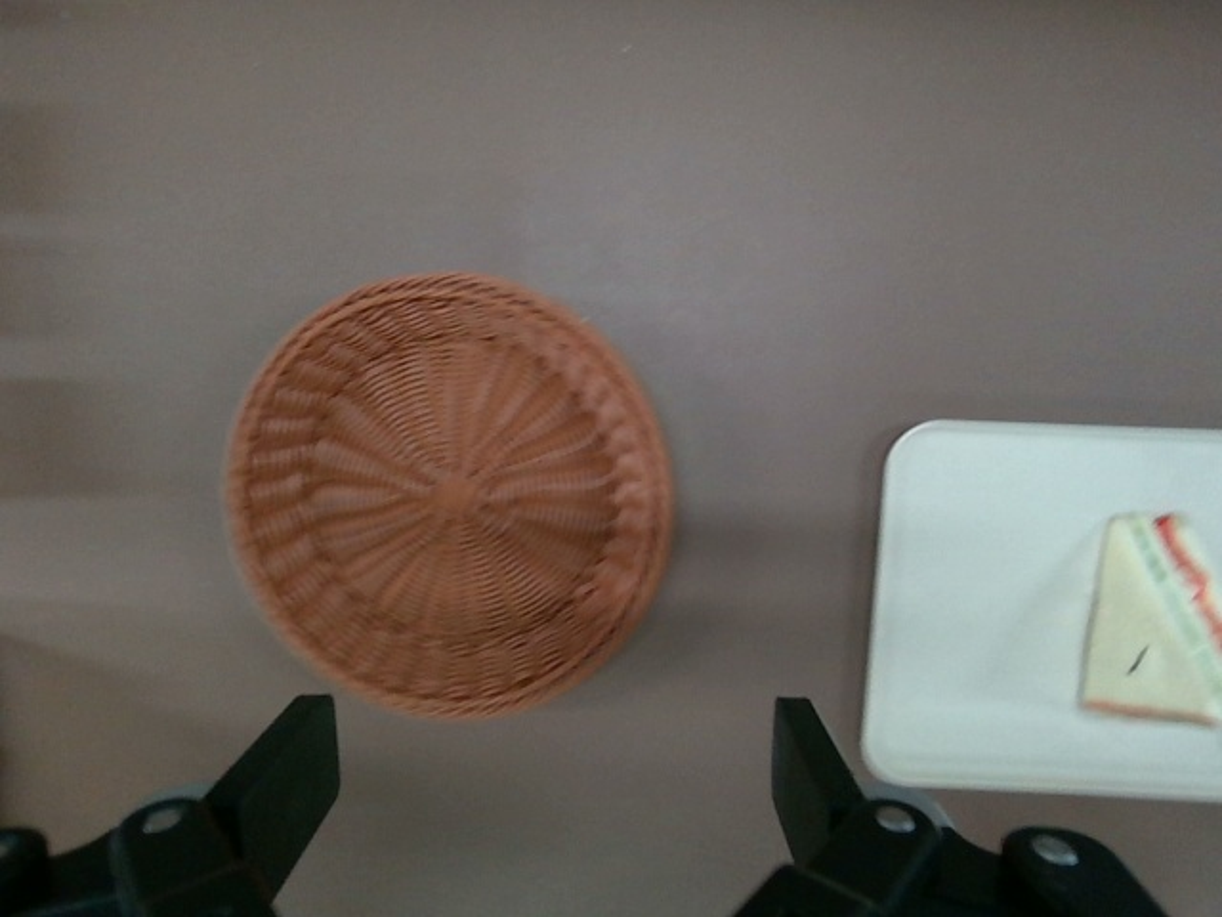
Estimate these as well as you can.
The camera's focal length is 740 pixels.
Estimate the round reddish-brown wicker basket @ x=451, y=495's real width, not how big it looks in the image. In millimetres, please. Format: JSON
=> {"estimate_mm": 289}
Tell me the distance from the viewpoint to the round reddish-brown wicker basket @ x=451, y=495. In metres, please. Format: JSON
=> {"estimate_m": 0.518}
